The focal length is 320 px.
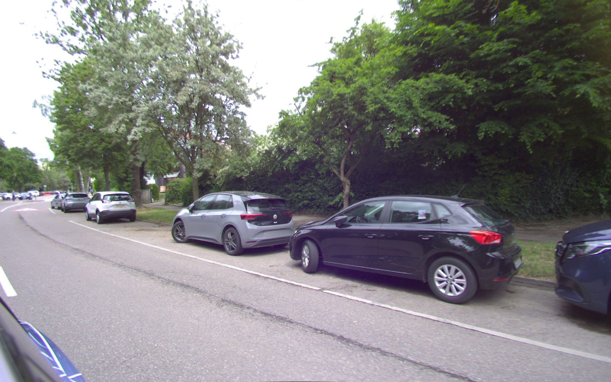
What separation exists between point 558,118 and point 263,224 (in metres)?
8.09

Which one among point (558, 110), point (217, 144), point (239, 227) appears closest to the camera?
point (239, 227)

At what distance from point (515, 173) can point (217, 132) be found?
1131cm

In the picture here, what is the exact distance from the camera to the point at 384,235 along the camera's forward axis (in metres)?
4.89

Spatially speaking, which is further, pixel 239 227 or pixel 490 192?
pixel 490 192

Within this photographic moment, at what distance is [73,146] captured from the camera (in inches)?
965

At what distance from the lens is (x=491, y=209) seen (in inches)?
390

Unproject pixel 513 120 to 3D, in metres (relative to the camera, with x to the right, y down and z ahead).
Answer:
(5.88, -1.86, 8.77)

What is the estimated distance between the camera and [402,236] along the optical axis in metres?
4.65

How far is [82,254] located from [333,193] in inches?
367

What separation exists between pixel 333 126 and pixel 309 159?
213 inches

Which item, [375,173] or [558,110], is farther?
[375,173]

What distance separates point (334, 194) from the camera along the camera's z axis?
1661cm

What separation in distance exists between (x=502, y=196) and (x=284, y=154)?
9.01m

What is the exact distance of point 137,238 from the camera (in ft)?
36.1

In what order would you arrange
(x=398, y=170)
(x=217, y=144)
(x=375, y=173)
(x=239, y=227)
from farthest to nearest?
1. (x=217, y=144)
2. (x=375, y=173)
3. (x=398, y=170)
4. (x=239, y=227)

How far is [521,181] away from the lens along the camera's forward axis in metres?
10.2

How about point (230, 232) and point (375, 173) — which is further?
point (375, 173)

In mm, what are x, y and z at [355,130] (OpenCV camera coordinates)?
(1806, -1892, 10452)

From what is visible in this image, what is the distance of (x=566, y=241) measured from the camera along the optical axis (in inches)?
167

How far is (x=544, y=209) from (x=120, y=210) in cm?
1790

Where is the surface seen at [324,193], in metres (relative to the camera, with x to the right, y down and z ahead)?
(1.07, 0.14, 14.35)

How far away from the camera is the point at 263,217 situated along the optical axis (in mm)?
7691
